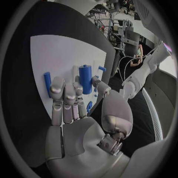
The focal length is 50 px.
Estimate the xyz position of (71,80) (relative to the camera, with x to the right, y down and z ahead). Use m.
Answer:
(-0.055, -0.021, 0.162)

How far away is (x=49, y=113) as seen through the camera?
12.9 cm

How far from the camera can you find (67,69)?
0.440 feet

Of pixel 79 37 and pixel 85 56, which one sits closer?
pixel 79 37

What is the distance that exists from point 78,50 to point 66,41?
0.164 feet

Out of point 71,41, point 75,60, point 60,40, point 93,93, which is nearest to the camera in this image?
point 60,40

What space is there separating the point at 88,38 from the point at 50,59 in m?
0.145

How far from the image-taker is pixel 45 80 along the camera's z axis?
0.085 metres

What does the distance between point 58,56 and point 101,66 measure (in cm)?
27.2

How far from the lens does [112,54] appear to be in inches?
17.58

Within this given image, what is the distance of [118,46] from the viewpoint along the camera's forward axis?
3.263 ft

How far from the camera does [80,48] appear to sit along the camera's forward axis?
0.468 ft

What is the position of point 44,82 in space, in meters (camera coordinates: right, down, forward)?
(-0.105, -0.012, 0.093)

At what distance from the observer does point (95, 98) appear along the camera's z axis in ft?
1.479

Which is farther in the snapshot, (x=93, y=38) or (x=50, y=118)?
(x=93, y=38)

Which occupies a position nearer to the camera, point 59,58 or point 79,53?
point 59,58

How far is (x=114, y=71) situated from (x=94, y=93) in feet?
4.321

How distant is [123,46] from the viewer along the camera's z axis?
851mm

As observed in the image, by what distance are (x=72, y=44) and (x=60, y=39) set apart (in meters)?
0.038

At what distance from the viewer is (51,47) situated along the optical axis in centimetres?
7.9

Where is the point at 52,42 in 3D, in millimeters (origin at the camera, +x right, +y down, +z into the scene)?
(-78, -82, 77)

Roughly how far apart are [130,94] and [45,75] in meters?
0.360

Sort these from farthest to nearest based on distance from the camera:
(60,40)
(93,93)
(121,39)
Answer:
(121,39) > (93,93) > (60,40)
